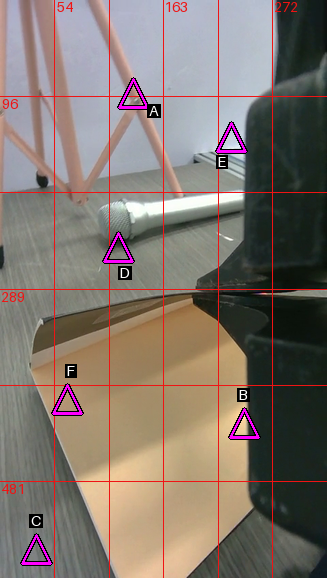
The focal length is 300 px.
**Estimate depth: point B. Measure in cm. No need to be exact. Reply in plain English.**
The camera is 19 cm from point B.

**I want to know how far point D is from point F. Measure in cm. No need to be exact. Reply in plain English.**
About 21 cm, straight-line.

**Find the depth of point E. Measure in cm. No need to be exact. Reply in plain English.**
Somewhere near 68 cm.

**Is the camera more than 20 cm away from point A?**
Yes.

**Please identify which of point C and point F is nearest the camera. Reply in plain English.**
It's point C.

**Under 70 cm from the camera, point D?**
Yes.

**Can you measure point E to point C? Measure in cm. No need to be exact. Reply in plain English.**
That's roughly 75 cm.

